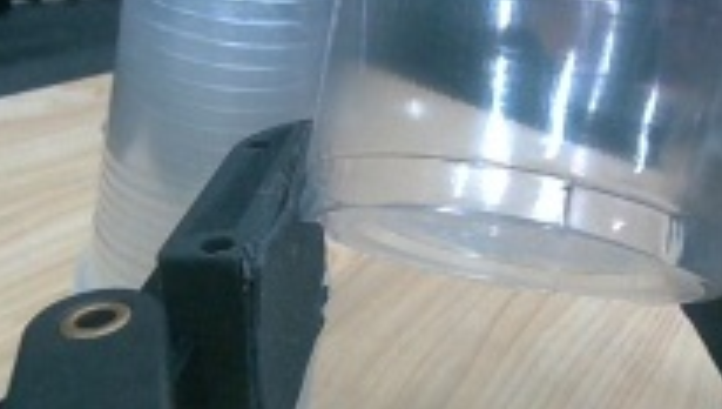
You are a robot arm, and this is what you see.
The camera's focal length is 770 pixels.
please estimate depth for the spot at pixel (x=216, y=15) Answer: 6.7 inches
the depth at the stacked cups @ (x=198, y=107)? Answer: 7.0 inches
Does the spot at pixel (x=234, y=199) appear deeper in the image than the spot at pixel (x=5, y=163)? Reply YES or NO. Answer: NO
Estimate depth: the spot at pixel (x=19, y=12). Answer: 92.6 inches
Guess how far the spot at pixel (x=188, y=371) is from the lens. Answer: 3.0 inches
